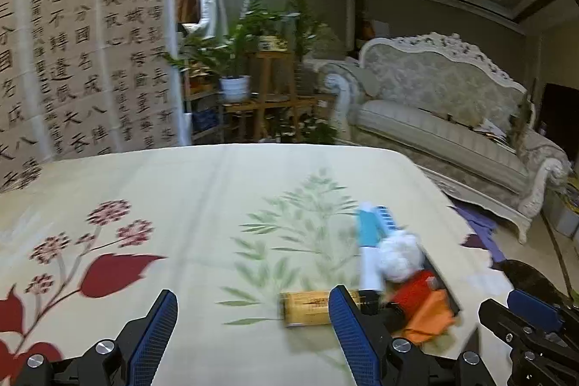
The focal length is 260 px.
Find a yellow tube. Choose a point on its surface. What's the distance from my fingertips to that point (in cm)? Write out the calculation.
Where the fingertips would meet: pixel (252, 295), depth ≈ 13.1 cm
Yellow tube: pixel (307, 309), depth ≈ 16.2 cm
Forward = object depth − fingertip depth = 16.2 − 13.1 = 3.1 cm
Right of the fingertips ≈ 3.6 cm
Down from the fingertips ≈ 1.8 cm
Straight-line distance = √(forward² + right² + down²) = √(3.1² + 3.6² + 1.8²) = 5.1 cm
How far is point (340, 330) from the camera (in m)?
0.10
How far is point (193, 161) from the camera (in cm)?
38.9
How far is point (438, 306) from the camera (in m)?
0.16
